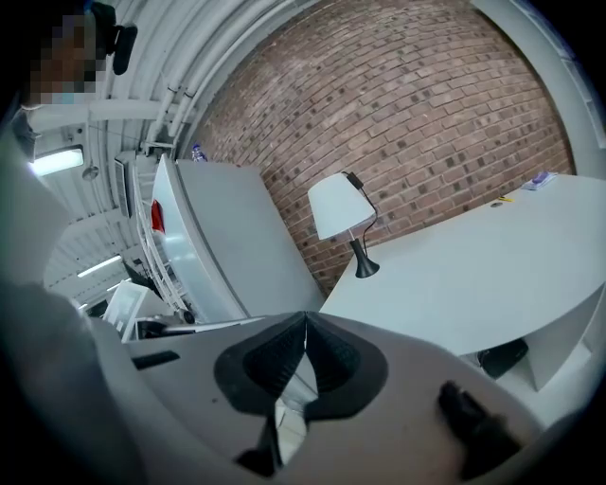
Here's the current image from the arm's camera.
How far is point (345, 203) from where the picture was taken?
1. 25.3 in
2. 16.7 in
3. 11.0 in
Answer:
2. 16.7 in
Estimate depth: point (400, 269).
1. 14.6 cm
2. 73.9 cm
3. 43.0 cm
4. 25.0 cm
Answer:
3. 43.0 cm
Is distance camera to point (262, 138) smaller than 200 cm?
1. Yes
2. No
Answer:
1. Yes
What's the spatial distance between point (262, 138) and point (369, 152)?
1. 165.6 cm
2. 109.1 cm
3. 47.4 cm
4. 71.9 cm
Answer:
4. 71.9 cm
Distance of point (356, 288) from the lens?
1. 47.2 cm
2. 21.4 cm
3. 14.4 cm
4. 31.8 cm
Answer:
1. 47.2 cm
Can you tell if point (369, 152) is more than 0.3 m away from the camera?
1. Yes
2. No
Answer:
1. Yes
